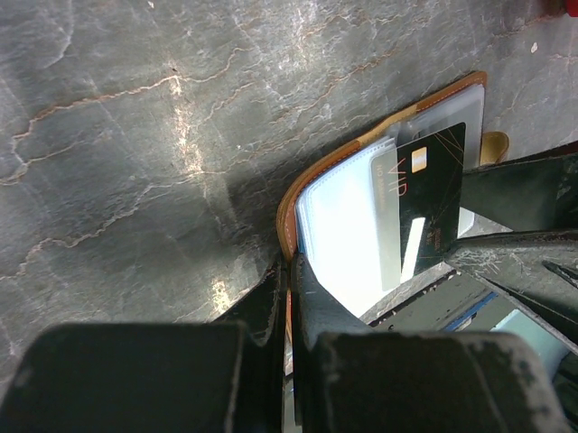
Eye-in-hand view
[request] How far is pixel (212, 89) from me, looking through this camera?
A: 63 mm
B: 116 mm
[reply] B
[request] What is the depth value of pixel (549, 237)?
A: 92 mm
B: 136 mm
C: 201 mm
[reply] B
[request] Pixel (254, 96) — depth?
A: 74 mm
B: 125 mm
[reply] B
